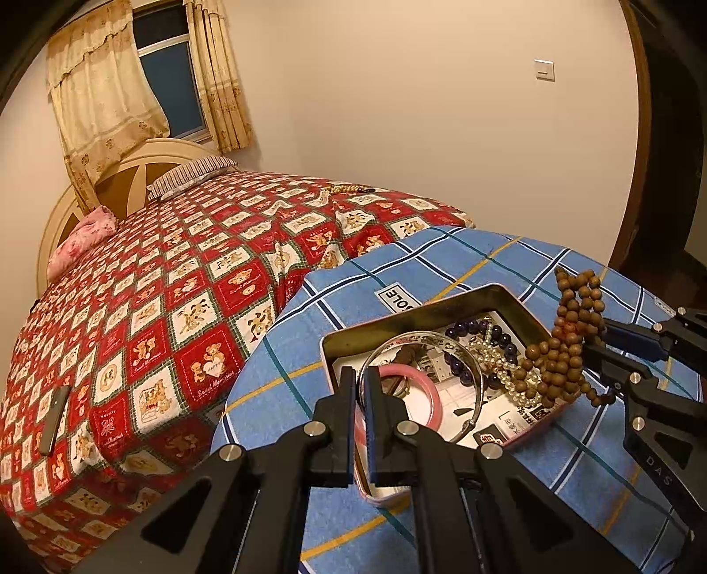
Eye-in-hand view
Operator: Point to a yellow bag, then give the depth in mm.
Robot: No yellow bag in view, so I can't say.
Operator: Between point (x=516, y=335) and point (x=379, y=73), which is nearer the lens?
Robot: Point (x=516, y=335).
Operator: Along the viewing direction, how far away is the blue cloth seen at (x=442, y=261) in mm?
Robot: 343 millimetres.
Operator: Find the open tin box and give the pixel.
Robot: (x=349, y=342)
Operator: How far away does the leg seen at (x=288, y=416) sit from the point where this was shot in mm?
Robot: I can't see the leg here.
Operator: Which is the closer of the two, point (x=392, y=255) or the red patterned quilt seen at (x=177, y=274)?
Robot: Point (x=392, y=255).
